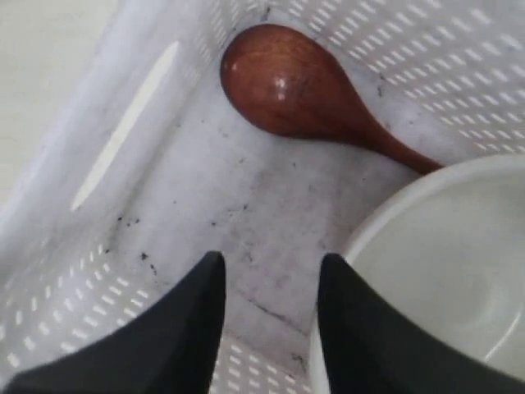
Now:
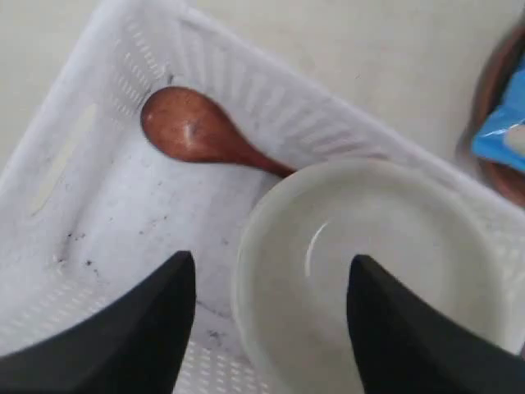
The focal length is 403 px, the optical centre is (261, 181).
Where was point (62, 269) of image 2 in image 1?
[109, 262]
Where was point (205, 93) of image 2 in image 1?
[314, 39]
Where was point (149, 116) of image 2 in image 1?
[234, 66]
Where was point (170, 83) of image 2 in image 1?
[265, 19]
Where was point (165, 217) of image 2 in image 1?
[245, 207]
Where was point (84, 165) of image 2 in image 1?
[148, 133]
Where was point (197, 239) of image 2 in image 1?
[285, 238]
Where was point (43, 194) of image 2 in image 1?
[95, 179]
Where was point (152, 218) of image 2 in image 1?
[227, 206]
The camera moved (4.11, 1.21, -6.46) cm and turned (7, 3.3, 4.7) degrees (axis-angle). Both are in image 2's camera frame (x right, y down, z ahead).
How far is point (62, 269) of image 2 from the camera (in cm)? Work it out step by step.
Match in image 1: (109, 262)
Lens distortion: small
Without the rotation = (109, 262) rotated by (-7, -3.3, -4.7) degrees = (86, 332)
Shift in y = 332 - 269 = 63 px
Pixels from centre = 332 - 181 = 151 px
Depth = (focal length * move down - pixels from centre * move ahead) / shift = (403 * 1.21 - 151 * (-6.46)) / 63 = (487.63 - (-975.46)) / 63 = 1463.09 / 63 = 23.2 cm
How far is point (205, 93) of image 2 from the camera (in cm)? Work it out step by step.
Match in image 1: (314, 39)
Lens distortion: small
Without the rotation = (314, 39) rotated by (-7, -3.3, -4.7) degrees = (280, 90)
Shift in x = 280 - 205 = 75 px
Pixels from centre = 280 - 261 = 19 px
Depth = (focal length * move right - pixels from centre * move ahead) / shift = (403 * 4.11 - 19 * (-6.46)) / 75 = (1656.33 - (-122.74)) / 75 = 1779.07 / 75 = 23.7 cm
